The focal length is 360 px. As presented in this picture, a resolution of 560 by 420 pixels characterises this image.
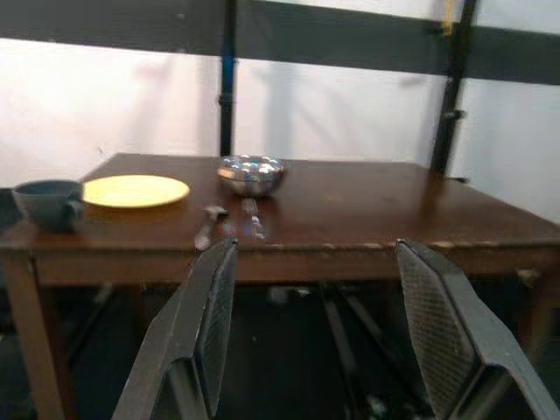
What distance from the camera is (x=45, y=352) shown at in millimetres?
521

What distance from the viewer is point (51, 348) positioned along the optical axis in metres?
0.524

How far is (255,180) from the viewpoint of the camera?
2.277ft

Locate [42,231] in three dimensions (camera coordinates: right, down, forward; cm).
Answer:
(-33.7, 3.7, 50.4)

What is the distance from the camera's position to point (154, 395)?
60 millimetres

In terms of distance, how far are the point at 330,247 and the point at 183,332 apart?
0.482 m

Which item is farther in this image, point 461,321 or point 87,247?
point 87,247

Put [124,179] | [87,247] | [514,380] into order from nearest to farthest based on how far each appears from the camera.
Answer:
1. [514,380]
2. [87,247]
3. [124,179]

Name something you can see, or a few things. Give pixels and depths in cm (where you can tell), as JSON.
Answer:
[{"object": "blue cup", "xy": [47, 203]}, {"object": "steel bowl", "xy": [250, 172], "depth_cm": 72.6}]

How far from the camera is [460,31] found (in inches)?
45.72

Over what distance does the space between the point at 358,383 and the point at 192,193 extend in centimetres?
72.1

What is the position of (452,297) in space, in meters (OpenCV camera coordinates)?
(0.038, 0.020, 0.078)

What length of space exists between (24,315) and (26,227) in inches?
4.89

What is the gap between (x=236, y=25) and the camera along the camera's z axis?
97.8 cm

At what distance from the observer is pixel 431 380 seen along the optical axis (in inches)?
3.39

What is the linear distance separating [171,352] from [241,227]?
0.511m

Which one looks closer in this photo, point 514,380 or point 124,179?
point 514,380

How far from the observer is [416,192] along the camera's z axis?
0.867 meters
